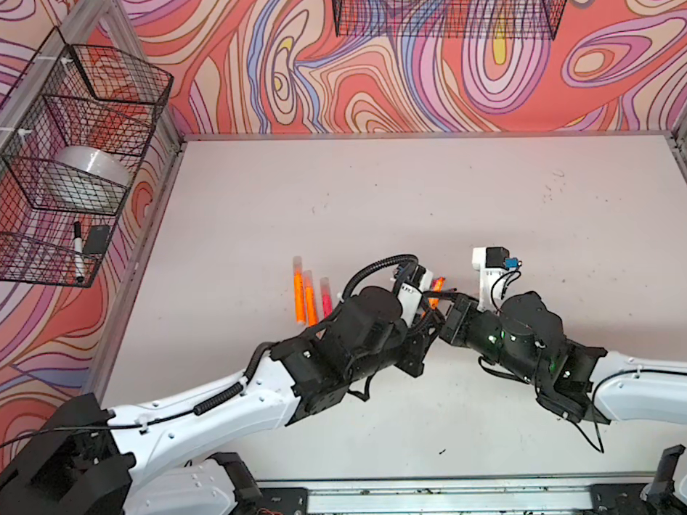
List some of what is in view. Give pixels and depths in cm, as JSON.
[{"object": "aluminium front rail", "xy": [492, 513], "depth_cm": 75.9}, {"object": "white tape roll", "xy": [94, 167], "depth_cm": 74.3}]
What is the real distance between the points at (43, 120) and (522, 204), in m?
0.85
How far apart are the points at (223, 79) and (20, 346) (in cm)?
62.3
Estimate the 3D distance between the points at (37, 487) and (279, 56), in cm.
86.5
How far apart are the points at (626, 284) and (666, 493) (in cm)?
41.6
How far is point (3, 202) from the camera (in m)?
0.70
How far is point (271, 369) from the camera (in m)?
0.57
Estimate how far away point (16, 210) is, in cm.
72.2
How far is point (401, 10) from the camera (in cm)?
104.5
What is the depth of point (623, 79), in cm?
117.7
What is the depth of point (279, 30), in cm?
107.4
